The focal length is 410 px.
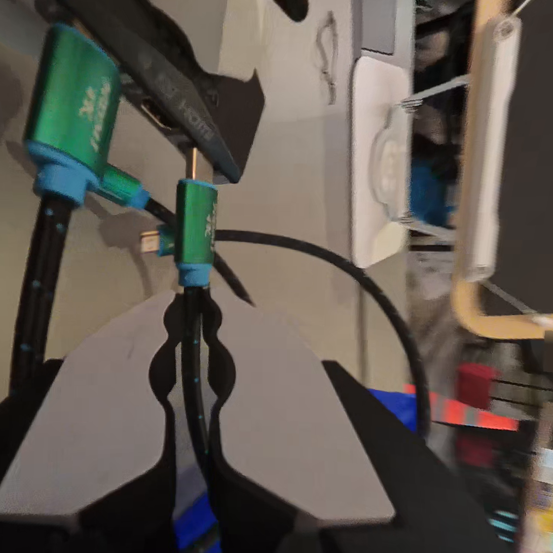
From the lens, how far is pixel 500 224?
420 mm

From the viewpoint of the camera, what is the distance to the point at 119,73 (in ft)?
0.329

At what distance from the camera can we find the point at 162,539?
0.803 ft

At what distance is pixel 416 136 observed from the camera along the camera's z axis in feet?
7.431

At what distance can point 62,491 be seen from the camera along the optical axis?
0.185 ft

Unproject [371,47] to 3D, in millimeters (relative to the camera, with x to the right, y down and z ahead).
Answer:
(93, -244, 511)

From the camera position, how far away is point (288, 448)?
72 millimetres

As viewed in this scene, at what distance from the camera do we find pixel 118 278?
9.26 inches

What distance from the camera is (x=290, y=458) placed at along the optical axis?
0.070 m

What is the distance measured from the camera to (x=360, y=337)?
1.821 ft
